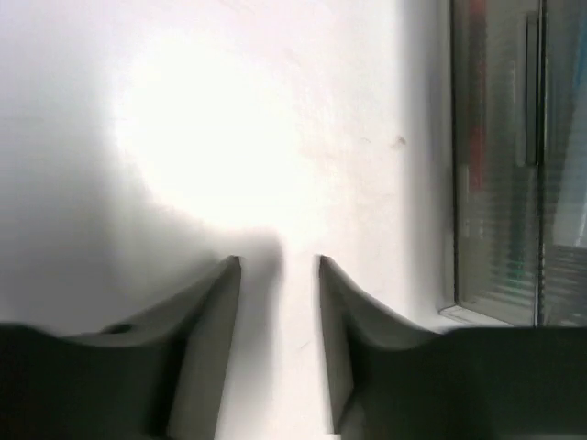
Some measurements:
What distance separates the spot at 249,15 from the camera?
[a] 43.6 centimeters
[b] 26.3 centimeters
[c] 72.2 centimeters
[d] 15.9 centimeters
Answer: [d]
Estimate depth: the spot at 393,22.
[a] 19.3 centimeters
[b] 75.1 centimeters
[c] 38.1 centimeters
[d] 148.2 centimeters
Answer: [a]
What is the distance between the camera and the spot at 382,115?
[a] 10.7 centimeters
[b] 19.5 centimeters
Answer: [b]
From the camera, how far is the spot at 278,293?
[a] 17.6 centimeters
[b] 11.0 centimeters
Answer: [a]
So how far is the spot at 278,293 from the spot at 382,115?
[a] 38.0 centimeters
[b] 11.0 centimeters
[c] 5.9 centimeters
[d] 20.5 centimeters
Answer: [b]
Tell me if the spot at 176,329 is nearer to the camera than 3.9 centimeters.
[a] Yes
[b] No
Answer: [b]
